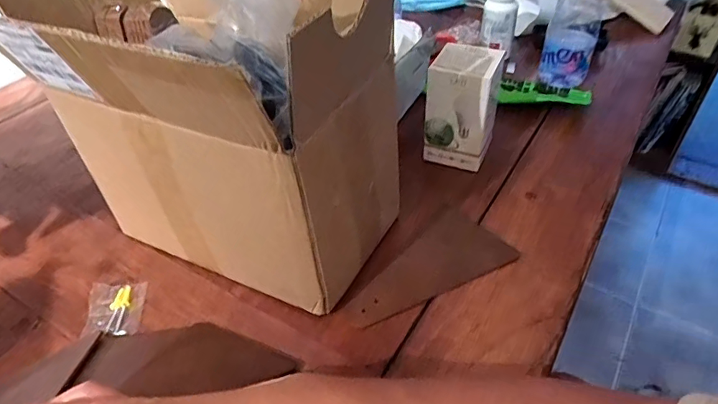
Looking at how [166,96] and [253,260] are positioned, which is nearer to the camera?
[166,96]

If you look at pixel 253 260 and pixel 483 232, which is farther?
pixel 483 232

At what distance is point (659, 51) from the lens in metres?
0.737

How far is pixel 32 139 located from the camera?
65.0 cm

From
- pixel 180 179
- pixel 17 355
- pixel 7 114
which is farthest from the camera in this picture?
pixel 7 114

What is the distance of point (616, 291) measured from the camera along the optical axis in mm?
1250

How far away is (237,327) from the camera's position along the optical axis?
422 mm

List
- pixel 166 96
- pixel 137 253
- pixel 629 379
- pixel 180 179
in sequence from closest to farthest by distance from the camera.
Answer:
pixel 166 96, pixel 180 179, pixel 137 253, pixel 629 379

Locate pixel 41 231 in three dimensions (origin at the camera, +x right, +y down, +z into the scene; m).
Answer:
(-0.344, 0.032, 0.523)

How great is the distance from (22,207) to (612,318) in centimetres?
126.2

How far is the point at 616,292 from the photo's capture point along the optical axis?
1.250 m

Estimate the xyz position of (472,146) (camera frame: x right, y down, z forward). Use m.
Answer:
(0.127, -0.062, 0.539)

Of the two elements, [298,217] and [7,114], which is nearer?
[298,217]

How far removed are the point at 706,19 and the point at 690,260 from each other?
629mm

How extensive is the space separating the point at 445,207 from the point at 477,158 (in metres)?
0.075

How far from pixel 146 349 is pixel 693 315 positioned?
1.320m

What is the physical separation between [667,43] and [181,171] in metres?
0.731

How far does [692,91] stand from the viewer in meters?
1.350

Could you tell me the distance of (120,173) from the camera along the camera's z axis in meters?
0.417

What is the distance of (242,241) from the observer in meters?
0.387

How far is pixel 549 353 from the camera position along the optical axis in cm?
38.7

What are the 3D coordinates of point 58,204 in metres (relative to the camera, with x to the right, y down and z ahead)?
(-0.346, 0.003, 0.554)

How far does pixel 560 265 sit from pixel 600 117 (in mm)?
270
